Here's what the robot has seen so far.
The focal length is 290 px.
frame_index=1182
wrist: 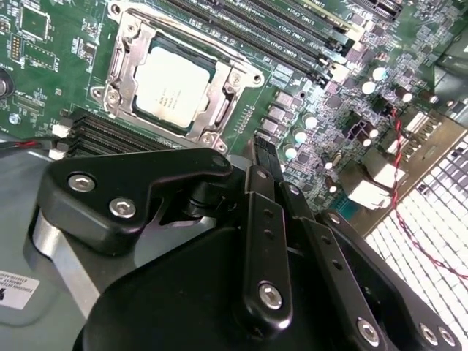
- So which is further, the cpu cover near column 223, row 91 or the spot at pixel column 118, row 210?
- The cpu cover near column 223, row 91
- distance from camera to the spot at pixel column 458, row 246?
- About 14.2 cm
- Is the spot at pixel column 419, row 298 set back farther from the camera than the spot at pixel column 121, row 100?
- Nope
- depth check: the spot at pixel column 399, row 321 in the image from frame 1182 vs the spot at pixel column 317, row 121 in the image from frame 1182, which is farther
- The spot at pixel column 317, row 121 in the image from frame 1182
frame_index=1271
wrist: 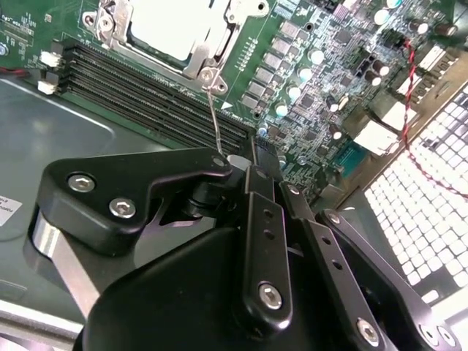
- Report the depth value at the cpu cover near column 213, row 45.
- About 18.2 cm
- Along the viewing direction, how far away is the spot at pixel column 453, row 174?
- About 14.1 cm
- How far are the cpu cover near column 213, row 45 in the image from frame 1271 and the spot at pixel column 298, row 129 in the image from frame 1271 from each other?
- About 8.5 cm
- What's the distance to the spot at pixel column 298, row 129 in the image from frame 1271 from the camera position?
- About 21.6 cm
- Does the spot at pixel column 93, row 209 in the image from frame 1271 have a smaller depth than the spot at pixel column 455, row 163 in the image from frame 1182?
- Yep
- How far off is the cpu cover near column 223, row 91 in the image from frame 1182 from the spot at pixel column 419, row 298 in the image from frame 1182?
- About 15.0 cm
